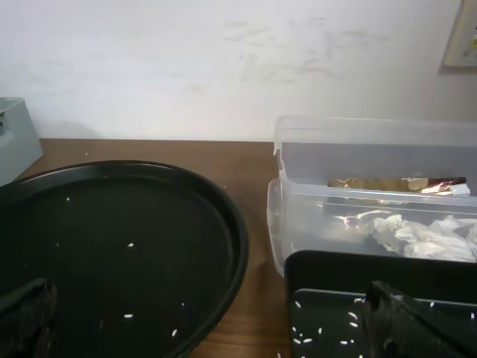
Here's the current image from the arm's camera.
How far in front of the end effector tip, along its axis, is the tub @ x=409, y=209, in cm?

~15.7 centimeters

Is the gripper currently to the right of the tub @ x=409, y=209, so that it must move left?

nope

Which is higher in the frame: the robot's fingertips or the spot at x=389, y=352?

the robot's fingertips

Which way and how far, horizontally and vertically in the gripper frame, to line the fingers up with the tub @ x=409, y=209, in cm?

16.4 centimeters to the right, 6.0 centimeters down

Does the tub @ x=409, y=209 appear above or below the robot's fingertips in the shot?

above

